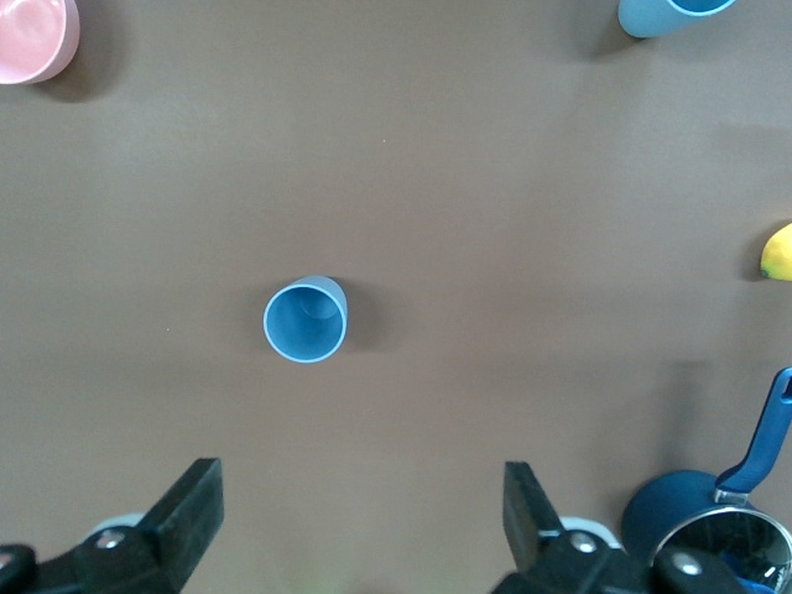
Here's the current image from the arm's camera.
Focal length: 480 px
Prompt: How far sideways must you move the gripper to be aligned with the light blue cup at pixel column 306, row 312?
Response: left by 3.7 inches

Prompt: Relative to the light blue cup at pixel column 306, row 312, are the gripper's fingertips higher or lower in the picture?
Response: lower

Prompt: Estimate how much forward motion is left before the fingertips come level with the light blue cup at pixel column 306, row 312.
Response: about 15.8 inches

